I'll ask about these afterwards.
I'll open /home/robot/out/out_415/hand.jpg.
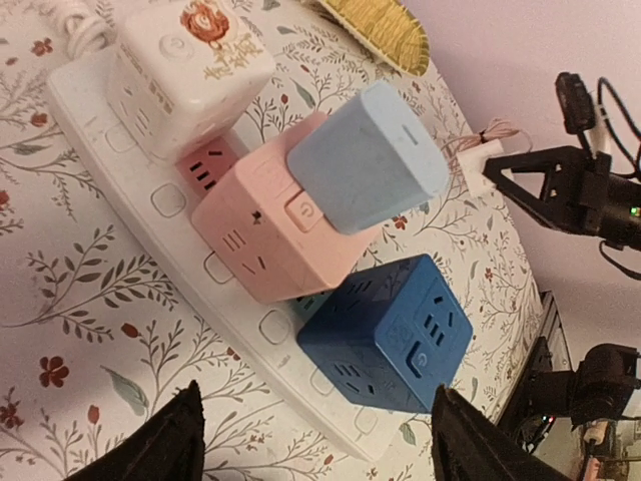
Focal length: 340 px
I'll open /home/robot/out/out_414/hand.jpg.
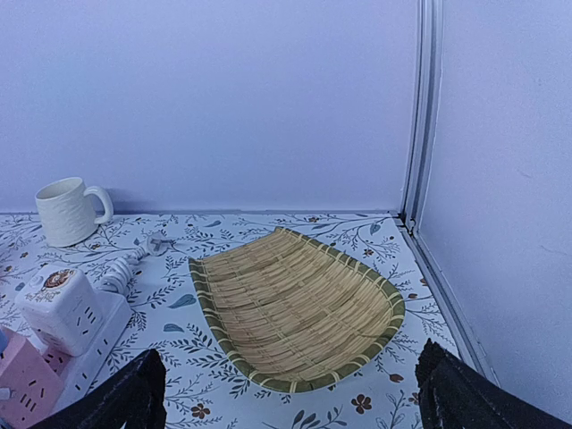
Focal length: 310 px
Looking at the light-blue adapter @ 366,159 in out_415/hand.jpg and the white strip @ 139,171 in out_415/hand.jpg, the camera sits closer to the light-blue adapter.
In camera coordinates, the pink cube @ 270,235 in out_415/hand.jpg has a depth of 5 inches.
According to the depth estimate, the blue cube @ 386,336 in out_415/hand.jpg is 5 inches from the camera.
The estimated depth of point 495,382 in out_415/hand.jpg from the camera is 13 inches.
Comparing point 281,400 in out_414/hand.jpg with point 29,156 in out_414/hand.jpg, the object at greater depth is point 29,156 in out_414/hand.jpg.
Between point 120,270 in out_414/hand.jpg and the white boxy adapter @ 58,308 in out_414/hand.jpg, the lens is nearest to the white boxy adapter @ 58,308 in out_414/hand.jpg.
